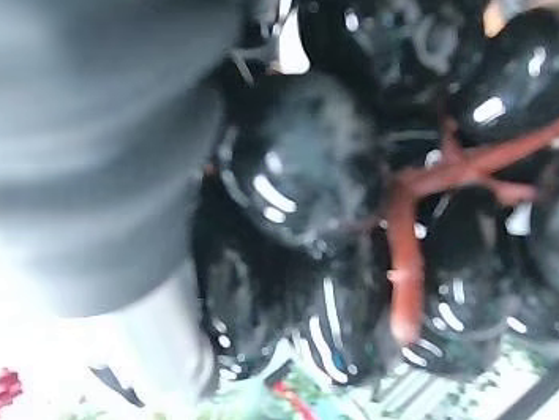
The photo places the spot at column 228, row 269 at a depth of 9.0 cm.
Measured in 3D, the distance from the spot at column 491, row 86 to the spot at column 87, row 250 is 6.7 cm.
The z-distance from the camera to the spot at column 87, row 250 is 6.9 cm.
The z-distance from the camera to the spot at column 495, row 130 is 8.5 cm.
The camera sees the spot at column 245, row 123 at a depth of 8.2 cm.
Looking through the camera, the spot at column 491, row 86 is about 8.3 cm away.
